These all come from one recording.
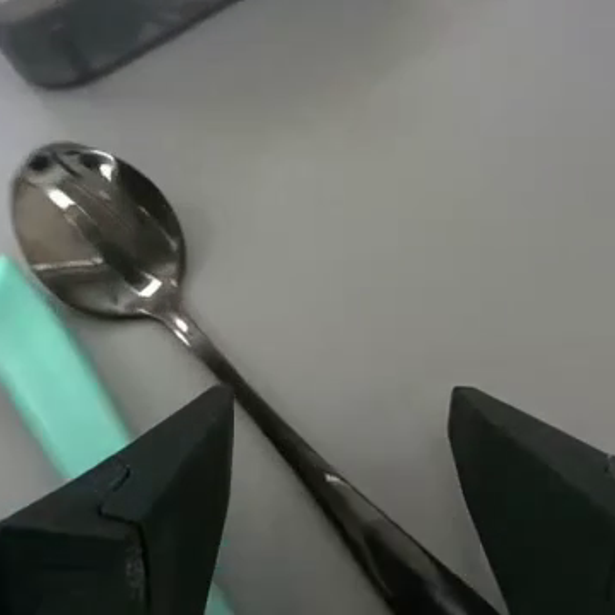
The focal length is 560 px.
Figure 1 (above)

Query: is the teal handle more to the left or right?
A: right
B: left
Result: B
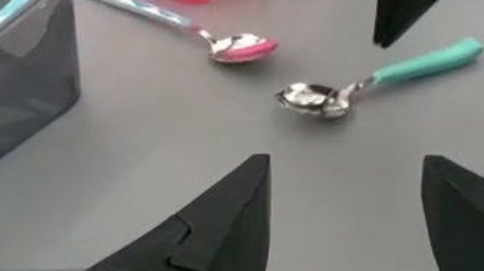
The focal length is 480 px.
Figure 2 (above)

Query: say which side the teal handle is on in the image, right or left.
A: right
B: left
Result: A
